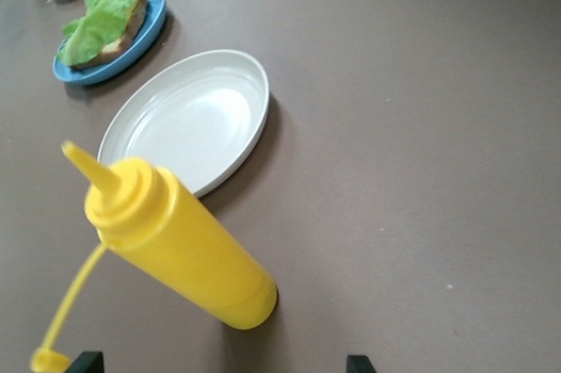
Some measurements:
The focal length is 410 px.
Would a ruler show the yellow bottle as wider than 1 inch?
Yes
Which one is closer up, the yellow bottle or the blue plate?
The yellow bottle
